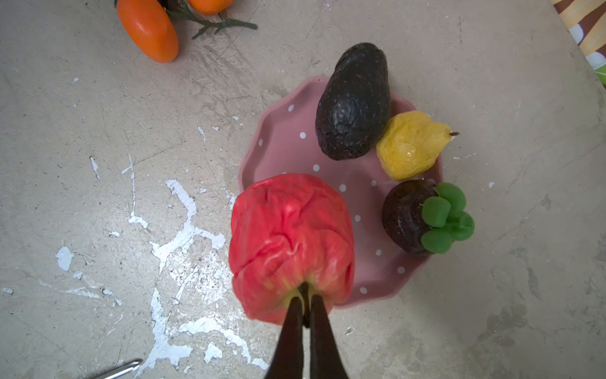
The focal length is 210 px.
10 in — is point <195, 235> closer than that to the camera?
Yep.
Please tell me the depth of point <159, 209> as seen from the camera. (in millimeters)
Its depth is about 185 mm.
